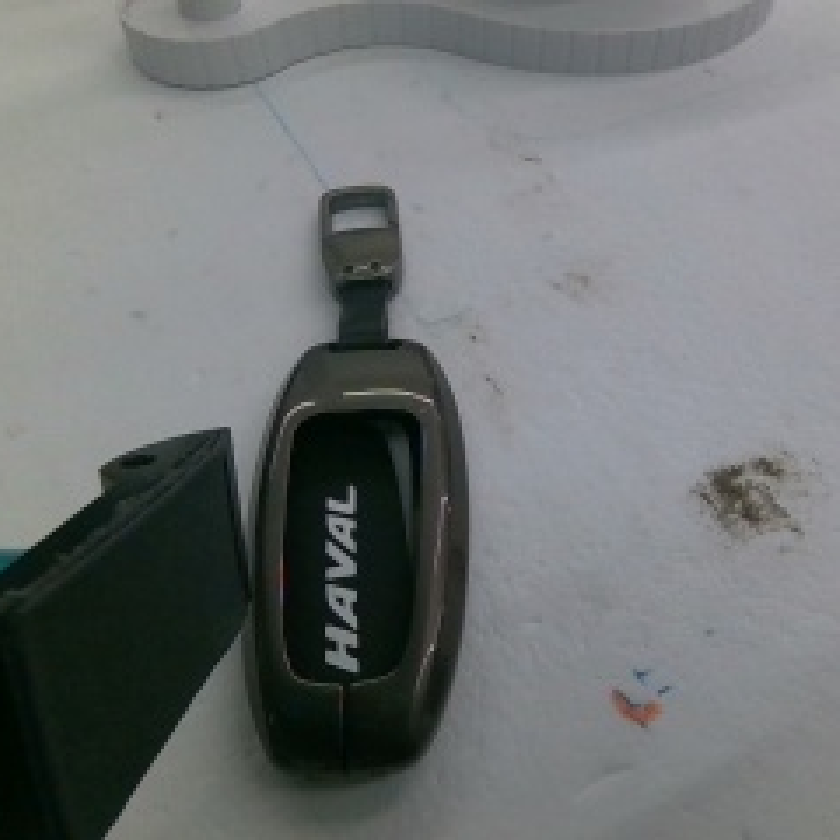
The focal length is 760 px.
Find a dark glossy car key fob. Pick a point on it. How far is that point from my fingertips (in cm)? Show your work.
Where the fingertips would meet: at (593, 470), depth ~ 11.4 cm
Dark glossy car key fob: at (362, 481), depth ~ 15.1 cm
Ahead = object depth - fingertip depth = 15.1 - 11.4 = 3.7 cm
Right of the fingertips ~ -4.3 cm
Down from the fingertips ~ 0.5 cm
Distance = sqrt(ahead**2 + right**2 + down**2) = sqrt(3.7**2 + (-4.3)**2 + 0.5**2) = 5.7 cm
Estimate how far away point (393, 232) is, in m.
0.201
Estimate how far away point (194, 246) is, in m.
0.207
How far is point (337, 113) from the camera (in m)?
0.246
